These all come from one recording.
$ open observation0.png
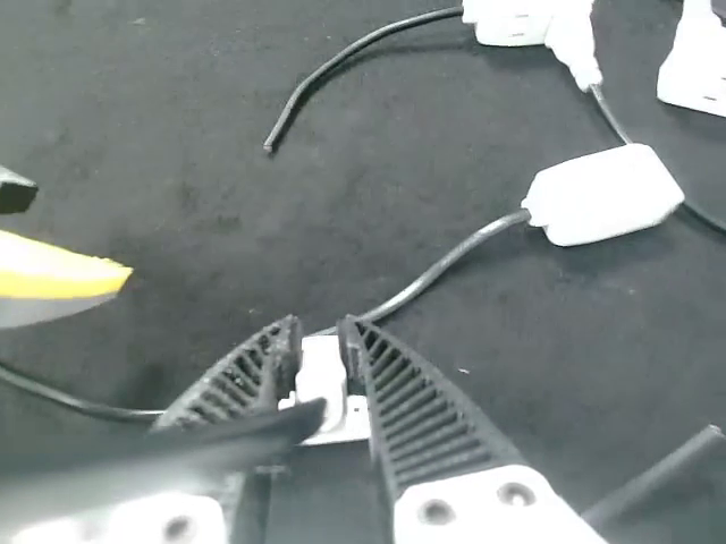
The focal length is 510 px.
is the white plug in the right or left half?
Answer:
right
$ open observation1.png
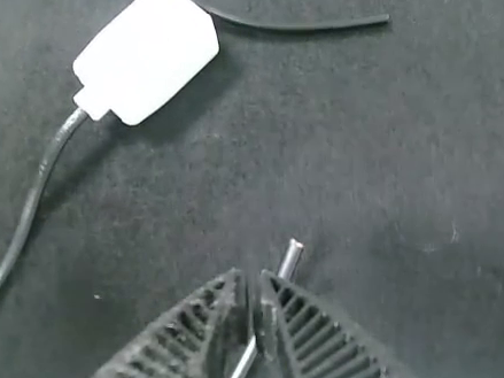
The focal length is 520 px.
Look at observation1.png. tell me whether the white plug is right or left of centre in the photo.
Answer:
left
